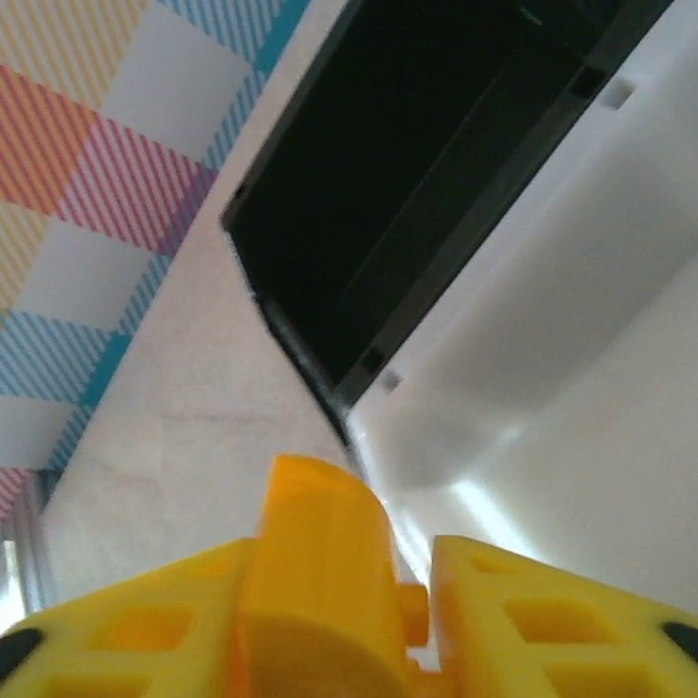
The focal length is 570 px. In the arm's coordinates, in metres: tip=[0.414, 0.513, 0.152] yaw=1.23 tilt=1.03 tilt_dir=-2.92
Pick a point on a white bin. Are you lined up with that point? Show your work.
White bin: pixel (637, 291)
Spot straight below the gripper: (614, 560)
Error right in the picture ~ 0.026 m
Error up in the picture ~ 0.081 m
Picture right, in the arm's axes = (cos(yaw), sin(yaw)) = (cos(1.23), sin(1.23)) = (0.334, 0.942)
Picture up, in the arm's axes = (-sin(yaw), cos(yaw)) = (-0.942, 0.334)
Move = error right * picture right + error up * picture up = 0.026 * (0.334, 0.942) + 0.081 * (-0.942, 0.334) = (-0.068, 0.052) m
New position = tip + move = (0.414, 0.513) + (-0.068, 0.052) = (0.346, 0.565) m
Distance to move = sqrt((-0.068)**2 + 0.052**2) = 0.086 m
Lined up (within 0.02 m)? 0.086 >= 0.02, so no
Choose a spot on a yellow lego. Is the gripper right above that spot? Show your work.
Yellow lego: pixel (314, 538)
Spot straight below the gripper: (614, 560)
Error right in the picture ~ 0.010 m (measured parallel to the ground, though from here the point appears left of the landing spot)
Error up in the picture ~ 0.004 m
Picture right, in the arm's axes = (cos(yaw), sin(yaw)) = (cos(1.23), sin(1.23)) = (0.334, 0.942)
Picture up, in the arm's axes = (-sin(yaw), cos(yaw)) = (-0.942, 0.334)
Move = error right * picture right + error up * picture up = 0.010 * (0.334, 0.942) + 0.004 * (-0.942, 0.334) = (0.000, 0.011) m
New position = tip + move = (0.414, 0.513) + (0.000, 0.011) = (0.414, 0.524) m
Distance to move = sqrt(0.000**2 + 0.011**2) = 0.011 m
Lined up (within 0.02 m)? 0.011 < 0.02, so yes
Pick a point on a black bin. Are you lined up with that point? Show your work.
Black bin: pixel (434, 189)
Spot straight below the gripper: (614, 560)
Error right in the picture ~ -0.051 m
Error up in the picture ~ 0.164 m
Picture right, in the arm's axes = (cos(yaw), sin(yaw)) = (cos(1.23), sin(1.23)) = (0.334, 0.942)
Picture up, in the arm's axes = (-sin(yaw), cos(yaw)) = (-0.942, 0.334)
Move = error right * picture right + error up * picture up = -0.051 * (0.334, 0.942) + 0.164 * (-0.942, 0.334) = (-0.172, 0.007) m
New position = tip + move = (0.414, 0.513) + (-0.172, 0.007) = (0.242, 0.520) m
Distance to move = sqrt((-0.172)**2 + 0.007**2) = 0.172 m
Lined up (within 0.02 m)? 0.172 >= 0.02, so no
